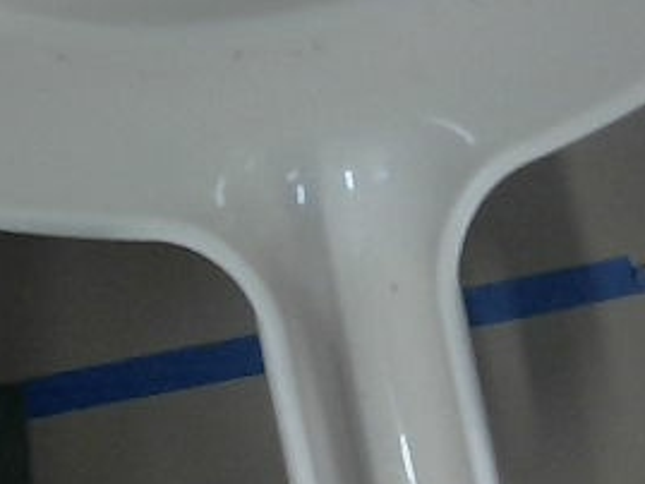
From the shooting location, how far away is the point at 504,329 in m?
0.244

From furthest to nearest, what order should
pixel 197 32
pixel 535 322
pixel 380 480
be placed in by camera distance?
1. pixel 535 322
2. pixel 197 32
3. pixel 380 480

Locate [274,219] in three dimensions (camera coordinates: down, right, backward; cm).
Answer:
(-0.4, -0.8, -18.3)

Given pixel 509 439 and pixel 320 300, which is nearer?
pixel 320 300

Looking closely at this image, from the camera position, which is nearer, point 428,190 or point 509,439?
point 428,190

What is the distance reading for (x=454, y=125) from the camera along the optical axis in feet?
0.621

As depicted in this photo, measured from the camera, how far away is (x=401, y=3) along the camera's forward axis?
20.3cm

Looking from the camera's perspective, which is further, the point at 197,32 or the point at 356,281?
the point at 197,32

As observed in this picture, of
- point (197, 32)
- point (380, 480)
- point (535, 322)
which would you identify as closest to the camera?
point (380, 480)

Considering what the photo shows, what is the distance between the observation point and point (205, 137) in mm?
190

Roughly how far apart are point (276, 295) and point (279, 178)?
0.020m

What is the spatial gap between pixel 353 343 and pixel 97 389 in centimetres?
8.0

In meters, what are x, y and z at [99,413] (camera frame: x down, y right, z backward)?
(0.036, -0.047, -0.238)

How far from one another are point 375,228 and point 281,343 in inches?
0.93

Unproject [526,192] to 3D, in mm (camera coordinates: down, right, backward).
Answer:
(-10, 42, -233)

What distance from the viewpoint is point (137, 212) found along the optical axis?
0.589 ft

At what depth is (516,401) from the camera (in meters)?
0.250

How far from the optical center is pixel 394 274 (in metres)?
0.178

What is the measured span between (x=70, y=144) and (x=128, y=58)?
2.2 cm

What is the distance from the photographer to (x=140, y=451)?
24.2cm

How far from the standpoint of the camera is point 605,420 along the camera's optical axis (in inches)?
10.03

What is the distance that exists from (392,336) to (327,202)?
24 mm
